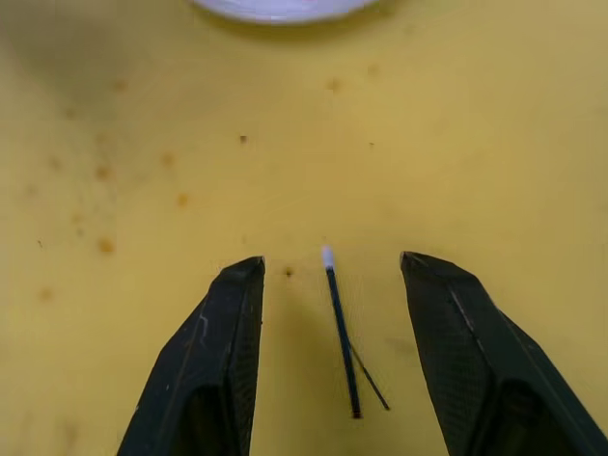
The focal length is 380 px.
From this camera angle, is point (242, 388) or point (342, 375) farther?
point (342, 375)

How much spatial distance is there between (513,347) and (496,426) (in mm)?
13

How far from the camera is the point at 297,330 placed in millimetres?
111

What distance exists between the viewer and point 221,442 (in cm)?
6.4

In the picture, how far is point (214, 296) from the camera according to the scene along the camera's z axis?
75mm

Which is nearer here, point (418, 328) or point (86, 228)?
point (418, 328)

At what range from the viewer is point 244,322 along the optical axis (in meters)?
0.073

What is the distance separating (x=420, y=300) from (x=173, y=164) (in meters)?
0.099

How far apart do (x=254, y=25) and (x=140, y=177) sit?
81 mm

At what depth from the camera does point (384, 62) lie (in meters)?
0.150

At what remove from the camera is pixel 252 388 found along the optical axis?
79 millimetres

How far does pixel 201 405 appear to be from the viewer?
0.059m

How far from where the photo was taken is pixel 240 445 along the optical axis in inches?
2.68

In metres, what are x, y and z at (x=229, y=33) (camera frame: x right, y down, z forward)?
(-0.032, -0.082, 0.158)

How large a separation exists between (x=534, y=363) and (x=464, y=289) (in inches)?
0.69

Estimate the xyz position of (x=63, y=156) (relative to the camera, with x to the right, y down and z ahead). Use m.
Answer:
(-0.092, -0.027, 0.143)

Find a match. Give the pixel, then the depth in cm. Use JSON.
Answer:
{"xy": [343, 333], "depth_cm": 11.0}

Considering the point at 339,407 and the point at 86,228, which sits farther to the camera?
the point at 86,228
